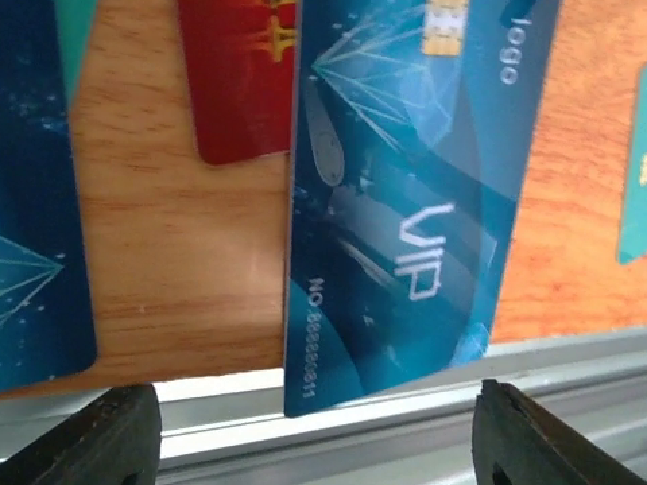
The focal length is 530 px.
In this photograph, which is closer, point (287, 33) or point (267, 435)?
point (287, 33)

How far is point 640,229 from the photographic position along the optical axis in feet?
0.467

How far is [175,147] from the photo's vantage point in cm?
7.4

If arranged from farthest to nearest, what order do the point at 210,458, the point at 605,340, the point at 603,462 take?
the point at 605,340
the point at 210,458
the point at 603,462

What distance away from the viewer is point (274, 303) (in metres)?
0.094

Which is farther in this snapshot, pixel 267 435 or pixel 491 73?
pixel 267 435

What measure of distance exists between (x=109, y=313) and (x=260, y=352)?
29mm

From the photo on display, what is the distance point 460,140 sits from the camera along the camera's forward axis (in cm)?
9.9

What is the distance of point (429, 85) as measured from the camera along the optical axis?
0.297 feet

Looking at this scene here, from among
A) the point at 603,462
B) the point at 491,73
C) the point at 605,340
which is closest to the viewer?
the point at 603,462

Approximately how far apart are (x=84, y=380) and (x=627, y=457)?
0.195 meters

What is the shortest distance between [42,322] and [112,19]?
43 millimetres

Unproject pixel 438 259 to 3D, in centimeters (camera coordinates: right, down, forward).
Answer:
(2.3, 0.3, 10.8)

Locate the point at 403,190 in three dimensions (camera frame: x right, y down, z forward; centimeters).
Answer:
(1.5, -1.0, 9.7)

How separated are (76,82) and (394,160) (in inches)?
2.06

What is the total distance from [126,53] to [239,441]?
0.087 m

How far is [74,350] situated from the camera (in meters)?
0.079

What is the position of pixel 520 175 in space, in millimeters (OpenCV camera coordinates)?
(41, -14, 111)

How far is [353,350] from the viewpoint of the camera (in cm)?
10.7

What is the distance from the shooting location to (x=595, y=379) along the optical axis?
18.3 centimetres

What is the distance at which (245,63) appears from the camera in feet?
0.244

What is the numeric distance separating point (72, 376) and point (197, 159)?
0.039m

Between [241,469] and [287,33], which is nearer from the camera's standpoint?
[287,33]
